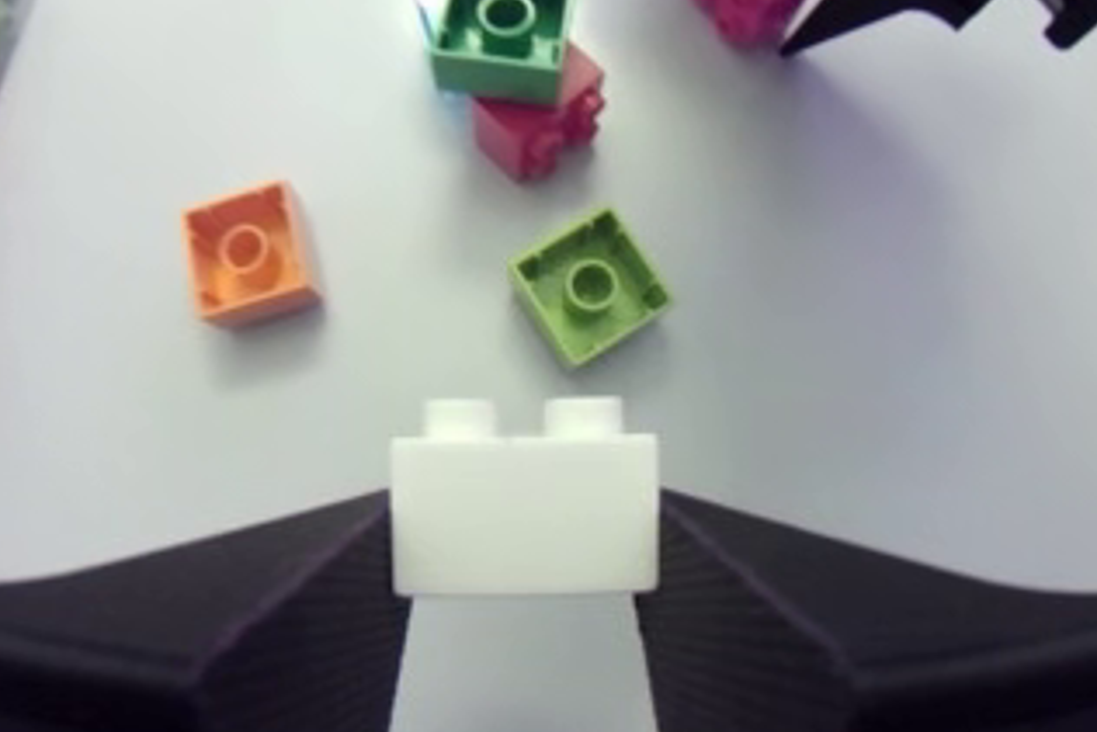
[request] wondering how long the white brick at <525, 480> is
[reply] 3.3 cm.
